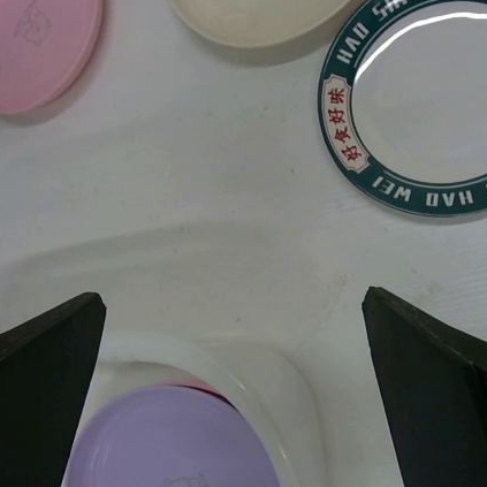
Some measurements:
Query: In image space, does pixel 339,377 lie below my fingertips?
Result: yes
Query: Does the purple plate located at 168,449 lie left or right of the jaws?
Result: left
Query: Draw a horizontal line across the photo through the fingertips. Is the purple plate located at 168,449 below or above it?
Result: below
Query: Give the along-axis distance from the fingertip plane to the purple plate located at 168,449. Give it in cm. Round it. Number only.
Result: 3
